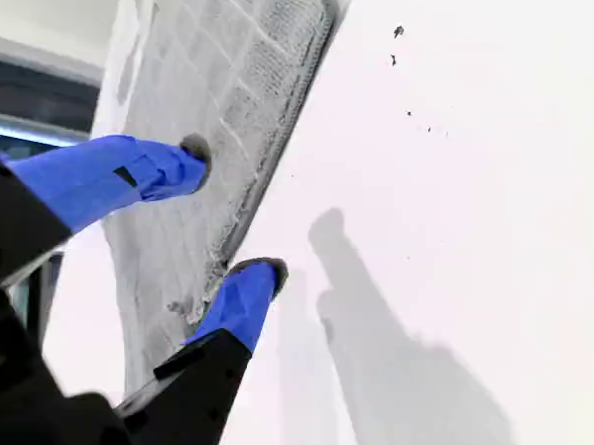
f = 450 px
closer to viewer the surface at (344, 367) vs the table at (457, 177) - the table at (457, 177)
